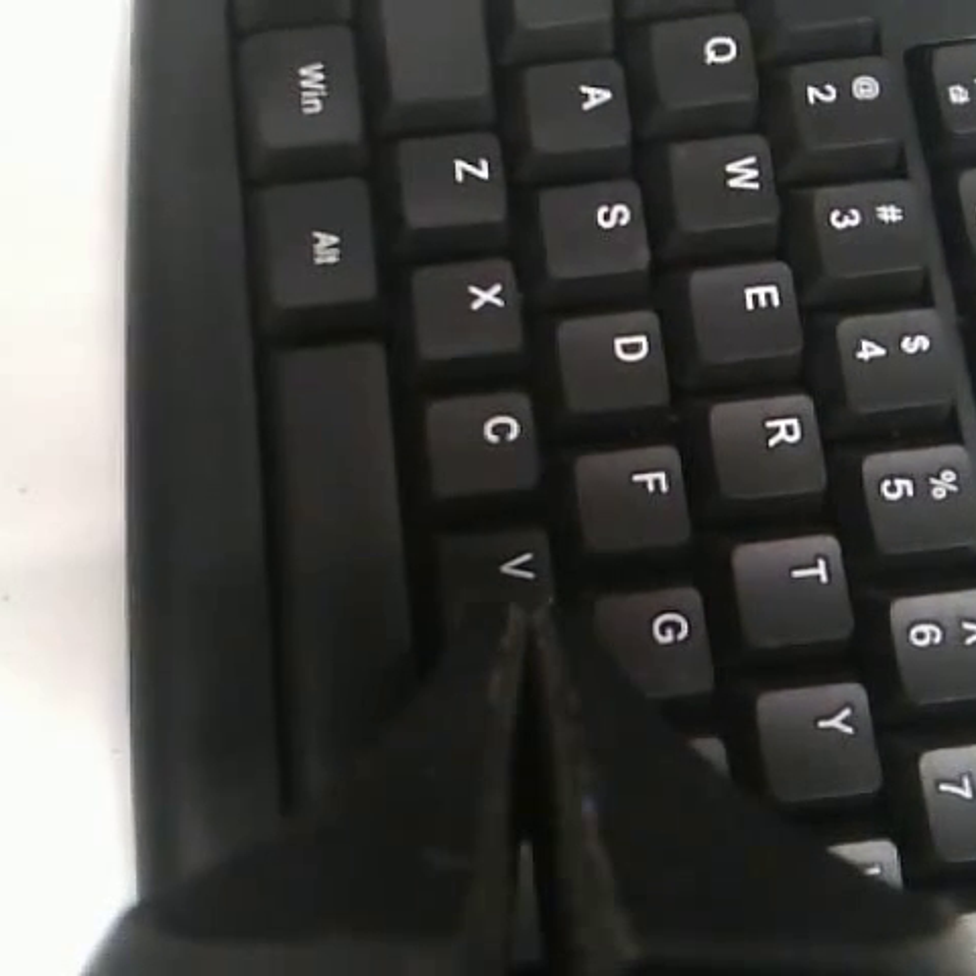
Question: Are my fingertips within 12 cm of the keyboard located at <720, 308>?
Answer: Yes

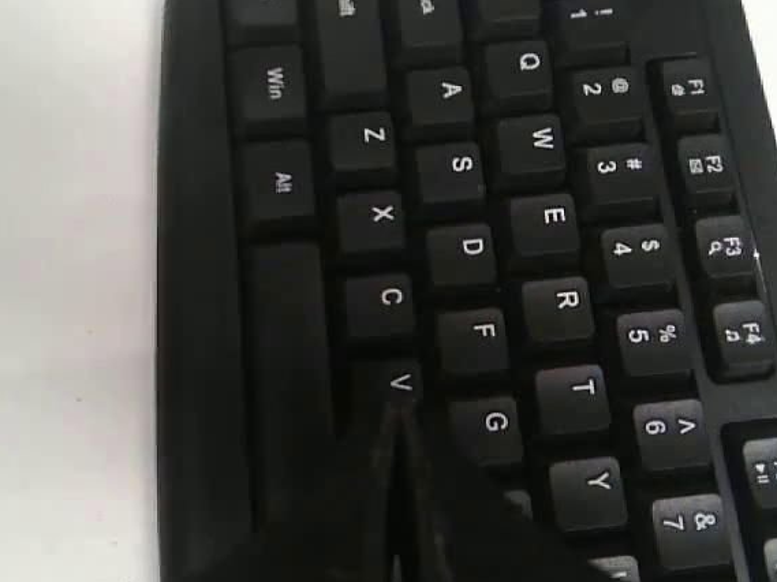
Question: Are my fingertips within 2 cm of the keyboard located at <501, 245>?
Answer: No

